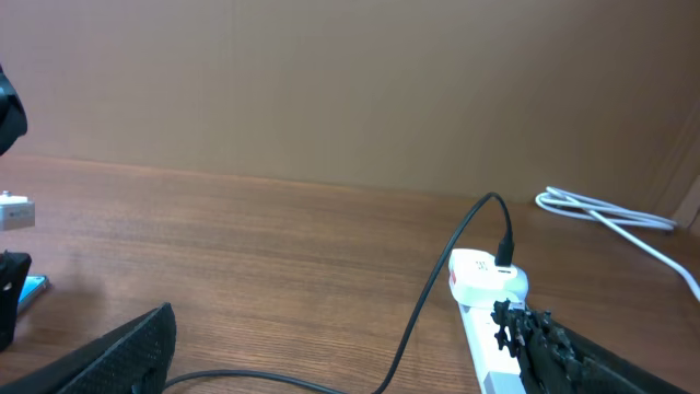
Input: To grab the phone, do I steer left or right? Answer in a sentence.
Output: I'm going with left.
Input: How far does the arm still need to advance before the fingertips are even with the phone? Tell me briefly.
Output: Roughly 209 mm ahead of the tips.
